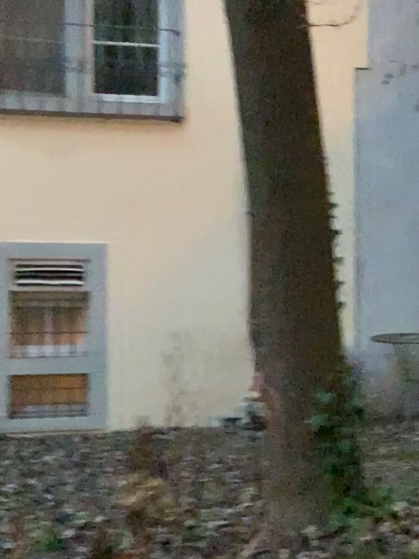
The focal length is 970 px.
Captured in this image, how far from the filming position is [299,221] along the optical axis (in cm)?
371

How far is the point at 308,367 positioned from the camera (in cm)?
367

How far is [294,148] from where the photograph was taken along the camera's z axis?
3696 millimetres

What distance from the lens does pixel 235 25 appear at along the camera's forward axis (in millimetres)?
3704
